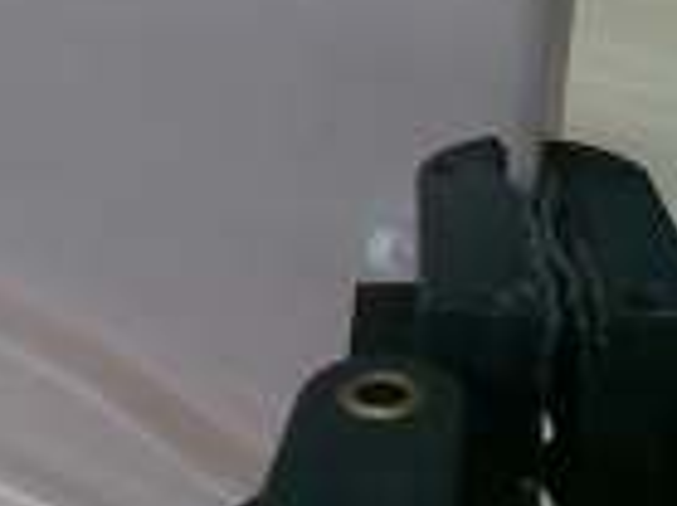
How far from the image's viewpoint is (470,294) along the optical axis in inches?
3.12

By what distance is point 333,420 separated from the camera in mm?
70

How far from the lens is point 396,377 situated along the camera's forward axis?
7.4 cm

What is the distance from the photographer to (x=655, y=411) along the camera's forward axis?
3.00 inches

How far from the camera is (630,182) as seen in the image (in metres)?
0.10

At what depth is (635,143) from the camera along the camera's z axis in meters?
0.36

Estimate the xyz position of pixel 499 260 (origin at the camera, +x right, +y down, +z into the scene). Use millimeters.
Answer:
(13, 0, 84)

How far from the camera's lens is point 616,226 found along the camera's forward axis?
88 millimetres

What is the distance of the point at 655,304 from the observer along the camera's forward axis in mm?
76

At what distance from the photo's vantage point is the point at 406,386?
73mm
